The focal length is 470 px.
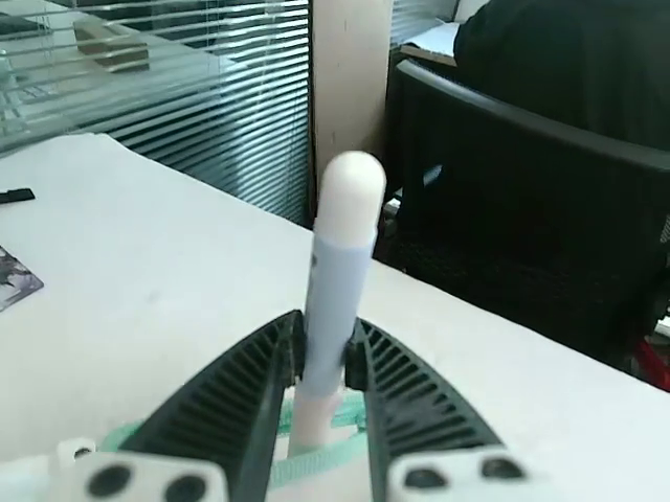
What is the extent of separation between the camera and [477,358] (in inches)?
17.98

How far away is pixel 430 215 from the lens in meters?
0.700

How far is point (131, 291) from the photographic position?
1.489 feet

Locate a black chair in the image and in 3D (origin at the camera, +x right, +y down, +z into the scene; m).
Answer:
[513, 188], at (0.215, -0.080, 0.601)

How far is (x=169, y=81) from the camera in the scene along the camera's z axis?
2.912 feet

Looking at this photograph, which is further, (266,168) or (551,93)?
(266,168)

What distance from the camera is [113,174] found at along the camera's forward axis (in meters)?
0.597

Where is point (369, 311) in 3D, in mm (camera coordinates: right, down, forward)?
(25, 61, 482)

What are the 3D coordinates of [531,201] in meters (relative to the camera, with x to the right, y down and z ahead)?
(0.237, -0.063, 0.600)

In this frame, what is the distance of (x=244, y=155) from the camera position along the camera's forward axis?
115.2 centimetres

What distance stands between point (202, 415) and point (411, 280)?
44.4 centimetres

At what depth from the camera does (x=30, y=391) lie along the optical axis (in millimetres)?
363

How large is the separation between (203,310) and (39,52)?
51.1 cm

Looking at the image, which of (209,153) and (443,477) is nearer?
(443,477)

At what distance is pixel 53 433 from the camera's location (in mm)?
342

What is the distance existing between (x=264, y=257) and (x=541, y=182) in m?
0.346

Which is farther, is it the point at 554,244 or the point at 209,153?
the point at 209,153

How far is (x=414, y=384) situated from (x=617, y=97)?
0.685 m
